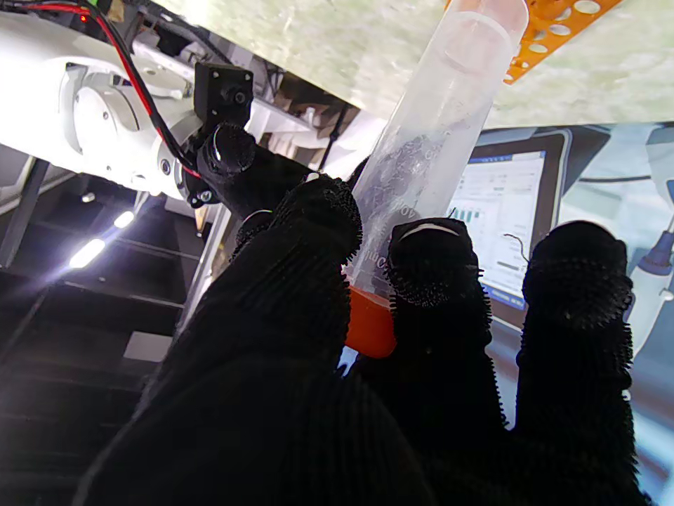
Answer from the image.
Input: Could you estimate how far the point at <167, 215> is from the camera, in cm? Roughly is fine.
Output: Approximately 454 centimeters.
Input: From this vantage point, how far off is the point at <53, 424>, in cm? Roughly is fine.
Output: Approximately 329 centimeters.
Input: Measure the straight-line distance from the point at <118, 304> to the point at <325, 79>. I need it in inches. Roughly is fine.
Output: Approximately 173 inches.
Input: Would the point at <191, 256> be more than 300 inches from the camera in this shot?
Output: No.
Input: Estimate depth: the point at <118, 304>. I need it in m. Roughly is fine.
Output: Approximately 4.42 meters.
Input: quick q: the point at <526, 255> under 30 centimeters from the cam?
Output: No.
